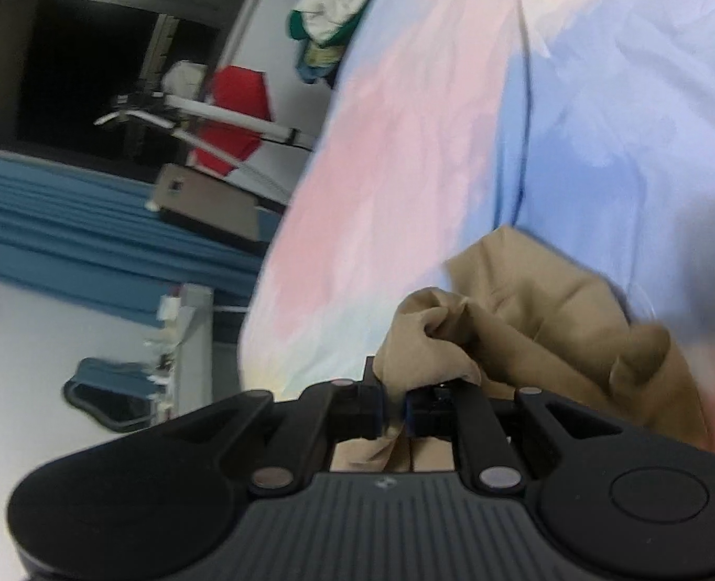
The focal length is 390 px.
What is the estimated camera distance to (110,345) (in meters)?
1.77

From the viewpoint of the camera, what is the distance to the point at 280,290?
0.61 metres

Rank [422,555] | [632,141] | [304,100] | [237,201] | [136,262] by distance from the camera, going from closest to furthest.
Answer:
1. [422,555]
2. [632,141]
3. [237,201]
4. [304,100]
5. [136,262]

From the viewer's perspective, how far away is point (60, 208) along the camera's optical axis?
1.48 m

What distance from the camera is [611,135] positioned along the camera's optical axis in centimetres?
18.6

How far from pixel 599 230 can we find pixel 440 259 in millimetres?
142

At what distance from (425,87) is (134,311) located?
2105mm

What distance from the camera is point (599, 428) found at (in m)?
0.07

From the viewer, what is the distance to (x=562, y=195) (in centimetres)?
21.6

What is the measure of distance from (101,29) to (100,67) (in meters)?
0.21

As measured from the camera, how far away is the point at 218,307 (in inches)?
75.40

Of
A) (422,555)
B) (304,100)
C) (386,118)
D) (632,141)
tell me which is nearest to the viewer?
(422,555)

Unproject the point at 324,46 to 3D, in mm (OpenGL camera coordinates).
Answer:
(-115, 755, -1040)

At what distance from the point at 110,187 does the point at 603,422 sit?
6.470 ft

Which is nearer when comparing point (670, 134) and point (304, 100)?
point (670, 134)

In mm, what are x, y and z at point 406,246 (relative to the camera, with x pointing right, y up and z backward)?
(46, 41, -360)

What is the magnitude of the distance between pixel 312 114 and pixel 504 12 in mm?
1437

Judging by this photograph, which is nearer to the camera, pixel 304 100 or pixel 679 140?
pixel 679 140

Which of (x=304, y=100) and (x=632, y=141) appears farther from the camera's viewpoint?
(x=304, y=100)

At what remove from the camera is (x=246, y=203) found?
1273mm

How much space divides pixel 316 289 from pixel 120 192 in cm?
155.4

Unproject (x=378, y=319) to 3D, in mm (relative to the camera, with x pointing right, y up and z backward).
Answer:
(20, -28, -376)

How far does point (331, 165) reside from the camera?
52.9 cm
